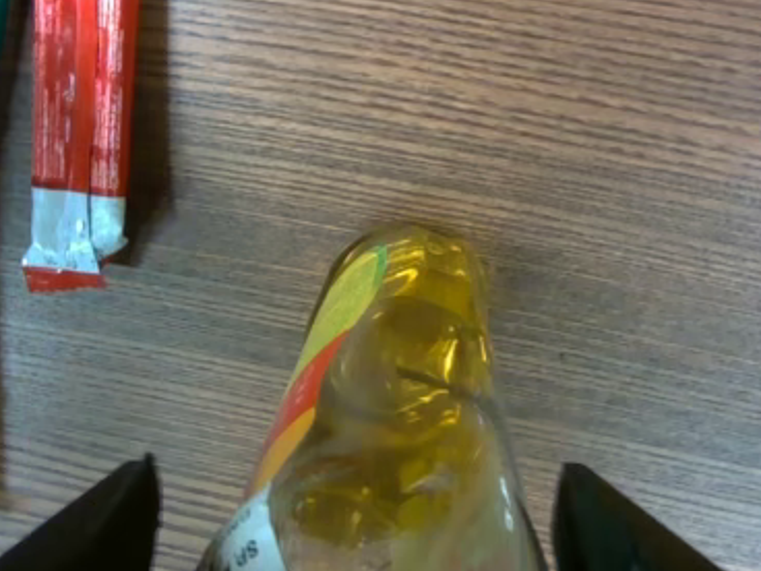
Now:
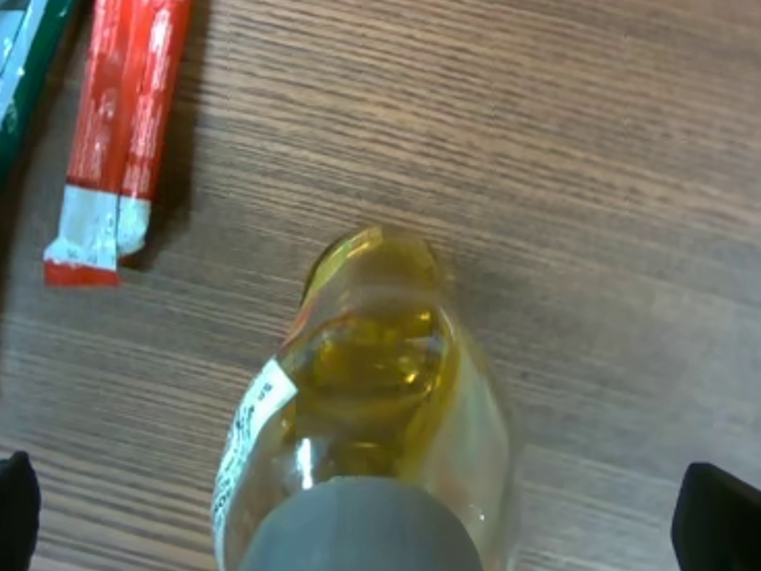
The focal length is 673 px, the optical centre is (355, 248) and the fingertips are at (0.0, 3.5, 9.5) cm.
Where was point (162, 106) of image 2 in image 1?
[122, 89]
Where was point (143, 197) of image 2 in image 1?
[115, 194]
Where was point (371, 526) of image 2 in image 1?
out of view
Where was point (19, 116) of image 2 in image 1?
out of view
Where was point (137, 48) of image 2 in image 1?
[86, 24]
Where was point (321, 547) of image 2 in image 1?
out of view
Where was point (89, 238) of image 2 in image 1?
[64, 243]
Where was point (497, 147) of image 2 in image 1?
[515, 101]
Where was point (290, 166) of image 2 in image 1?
[278, 141]
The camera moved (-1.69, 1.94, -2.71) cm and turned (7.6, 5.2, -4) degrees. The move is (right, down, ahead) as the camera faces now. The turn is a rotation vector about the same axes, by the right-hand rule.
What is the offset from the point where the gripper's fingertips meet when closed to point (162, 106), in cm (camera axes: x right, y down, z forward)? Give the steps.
In image 1: (122, 89)
Lens distortion: small
Without the rotation = (122, 89) rotated by (-7.6, -5.2, 4) degrees = (67, 159)
Parallax in x = 67 - 162 = -95 px
Pixels from centre = 67 - 355 = -288 px
Depth = (focal length * move right - pixels from centre * move ahead) / parallax = (673 * (-1.69) - (-288) * (-2.71)) / (-95) = (-1137.37 - 780.48) / (-95) = -1917.85 / (-95) = 20.2 cm
Right of the camera = (x - centre x) * depth / focal length = (162 - 355) * 20.2 / 673 = -5.8 cm
Down from the camera = (y - centre y) * depth / focal length = (106 - 248) * 20.2 / 673 = -4.3 cm
From the fingertips = (right, down, depth) - fingertips = (-5.8, -4.3, 20.2) - (0.0, 3.5, 9.5) = (-5.8, -7.8, 10.7) cm
Is that point where the fingertips would close? no
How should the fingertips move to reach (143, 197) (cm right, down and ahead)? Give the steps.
In image 1: (115, 194)
Lens distortion: small
Without the rotation = (115, 194) rotated by (-7.6, -5.2, 4) degrees = (46, 264)
Parallax in x = 46 - 143 = -97 px
Pixels from centre = 46 - 355 = -309 px
Depth = (focal length * move right - pixels from centre * move ahead) / parallax = (673 * (-1.69) - (-309) * (-2.71)) / (-97) = (-1137.37 - 837.39) / (-97) = -1974.76 / (-97) = 20.4 cm
Right of the camera = (x - centre x) * depth / focal length = (143 - 355) * 20.4 / 673 = -6.4 cm
Down from the camera = (y - centre y) * depth / focal length = (197 - 248) * 20.4 / 673 = -1.5 cm
From the fingertips = (right, down, depth) - fingertips = (-6.4, -1.5, 20.4) - (0.0, 3.5, 9.5) = (-6.4, -5.0, 10.9) cm
Is that point where the fingertips would close? no
